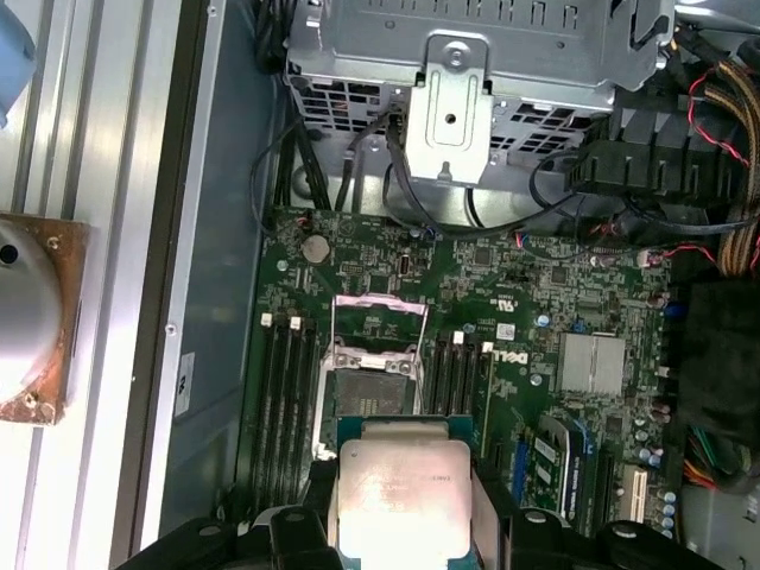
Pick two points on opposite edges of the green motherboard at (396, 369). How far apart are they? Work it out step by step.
True size ≈ 30.2 cm
Opposite edges: (250, 363), (658, 381)
Size in the image = √((658 - 250)² + (381 - 363)²) = 408 px
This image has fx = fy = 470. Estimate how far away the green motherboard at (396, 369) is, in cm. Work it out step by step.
Distance = focal length × true size / size in the image = 470 × 30.2 / 408 = 34.8 cm
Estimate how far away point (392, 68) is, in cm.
27.2
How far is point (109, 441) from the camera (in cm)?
36.4
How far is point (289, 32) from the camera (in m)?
0.27
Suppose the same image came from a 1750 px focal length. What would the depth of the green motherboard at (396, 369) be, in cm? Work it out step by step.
Distance = focal length × true size / size in the image = 1750 × 30.2 / 408 = 129.5 cm
